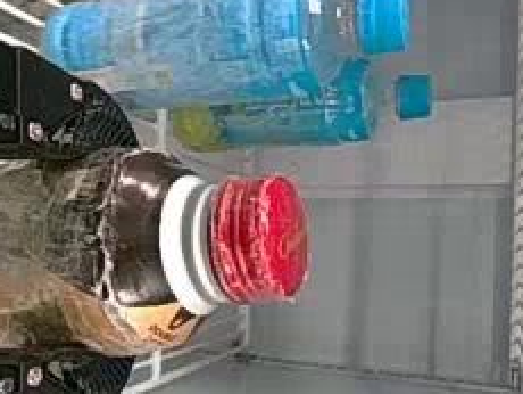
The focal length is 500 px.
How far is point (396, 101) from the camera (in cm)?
35.8
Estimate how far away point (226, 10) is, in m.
0.24
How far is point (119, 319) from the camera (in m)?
0.12
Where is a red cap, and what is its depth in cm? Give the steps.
Pixel: (260, 222)
Edges: (255, 182), (262, 302)
Apparent span = √((262 − 255)² + (302 − 182)²) = 120 px
Physical span ≈ 3.0 cm
Distance from the camera = focal length × physical span / apparent span = 500 × 3.0 / 120 = 12.5 cm
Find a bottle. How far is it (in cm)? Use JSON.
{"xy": [85, 253], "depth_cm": 12.2}
